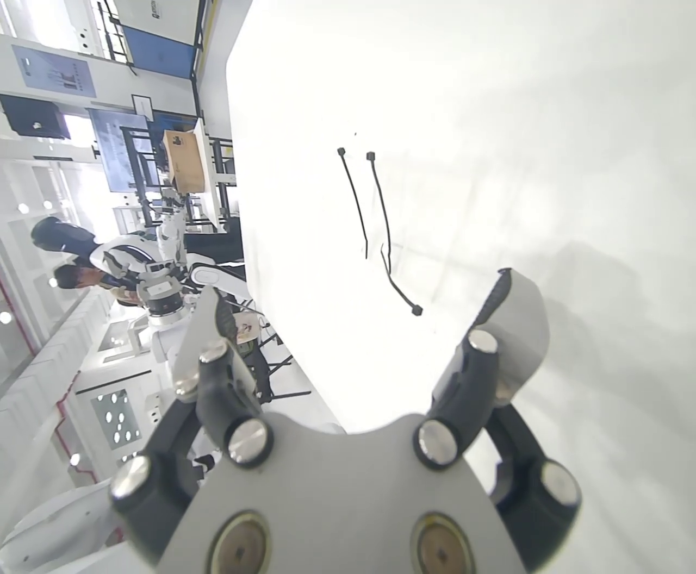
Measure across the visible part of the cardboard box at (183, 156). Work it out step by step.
Real size ≈ 36.9 cm
Edge pixels: (179, 131), (189, 193)
Size in the image = sqrt((189 - 179)^2 + (193 - 131)^2) = 63 px
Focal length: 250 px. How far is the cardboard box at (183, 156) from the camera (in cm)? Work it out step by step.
Distance = focal length * real size / size in the image = 250 * 36.9 / 63 = 146.4 cm
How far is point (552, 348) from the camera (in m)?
0.121
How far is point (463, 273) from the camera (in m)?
0.153
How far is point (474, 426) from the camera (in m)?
0.061
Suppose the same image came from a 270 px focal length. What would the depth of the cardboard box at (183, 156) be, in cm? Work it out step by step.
Distance = focal length * real size / size in the image = 270 * 36.9 / 63 = 158.1 cm
